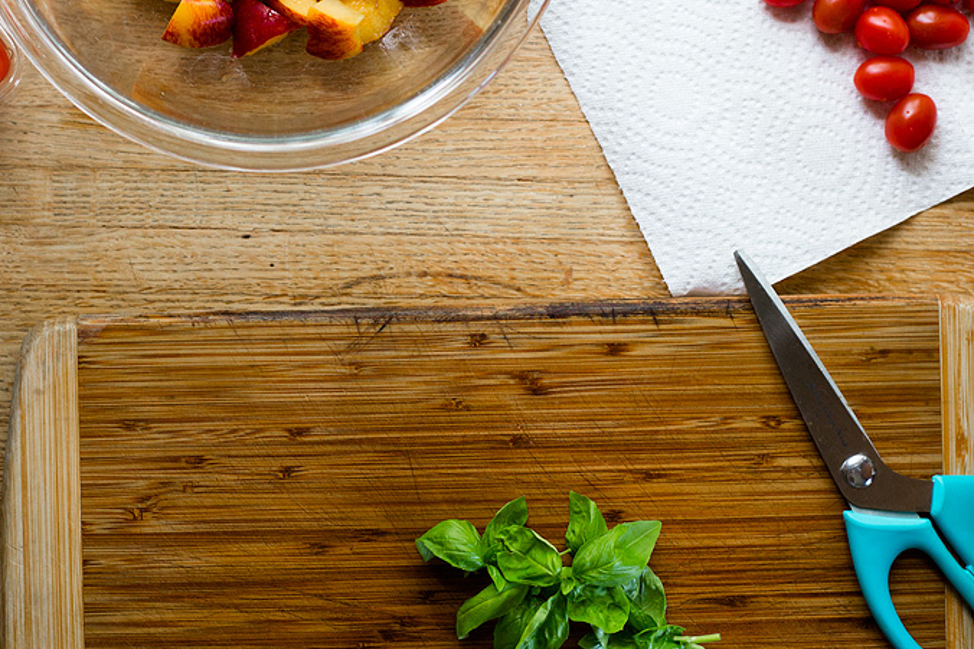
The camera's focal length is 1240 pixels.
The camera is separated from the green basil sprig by 0.416m.
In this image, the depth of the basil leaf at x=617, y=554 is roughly 0.419m.
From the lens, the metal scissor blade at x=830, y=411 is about 0.449m away.
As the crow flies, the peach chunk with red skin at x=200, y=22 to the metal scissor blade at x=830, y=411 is 0.261m.
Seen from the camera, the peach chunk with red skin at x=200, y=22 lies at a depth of 0.411m.
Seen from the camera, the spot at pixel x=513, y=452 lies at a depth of 0.452m.
